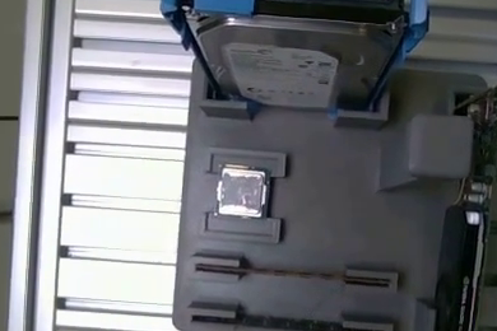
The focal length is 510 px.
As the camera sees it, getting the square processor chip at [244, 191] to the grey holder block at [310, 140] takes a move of 4.7 centimeters to the right, 3.8 centimeters up and 1.0 centimeters forward.
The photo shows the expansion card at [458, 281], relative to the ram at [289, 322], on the right.
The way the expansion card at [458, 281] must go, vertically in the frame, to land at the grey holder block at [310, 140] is up.
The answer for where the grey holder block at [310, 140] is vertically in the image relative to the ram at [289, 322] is up.
